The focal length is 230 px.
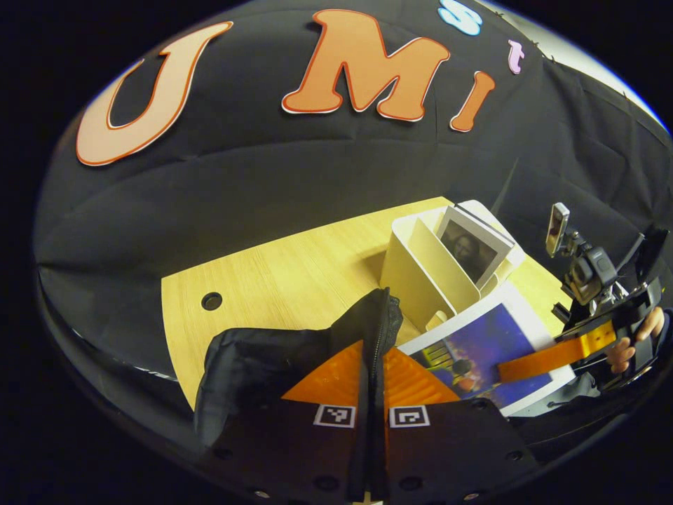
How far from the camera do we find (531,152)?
733 mm

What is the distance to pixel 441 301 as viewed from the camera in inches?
14.64

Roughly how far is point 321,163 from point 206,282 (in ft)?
1.54

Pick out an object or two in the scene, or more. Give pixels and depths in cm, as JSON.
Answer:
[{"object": "table", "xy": [282, 271], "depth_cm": 59.2}]

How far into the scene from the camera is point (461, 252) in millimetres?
451

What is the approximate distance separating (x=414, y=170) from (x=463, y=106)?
0.32m

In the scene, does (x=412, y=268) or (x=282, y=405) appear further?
(x=412, y=268)

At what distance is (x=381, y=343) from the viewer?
0.12 meters

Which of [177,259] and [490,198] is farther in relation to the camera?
[490,198]

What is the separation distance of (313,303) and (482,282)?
396 millimetres

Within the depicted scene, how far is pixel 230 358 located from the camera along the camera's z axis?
324 mm

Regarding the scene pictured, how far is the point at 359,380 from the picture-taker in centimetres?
9.0

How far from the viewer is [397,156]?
599 mm

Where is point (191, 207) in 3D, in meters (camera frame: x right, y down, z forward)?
(-0.346, -0.120, 0.438)

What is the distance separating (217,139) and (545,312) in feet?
3.41

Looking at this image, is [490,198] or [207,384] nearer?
[207,384]

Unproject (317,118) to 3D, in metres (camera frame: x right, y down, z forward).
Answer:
(-0.051, -0.323, 0.397)

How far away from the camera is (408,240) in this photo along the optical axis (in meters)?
0.53
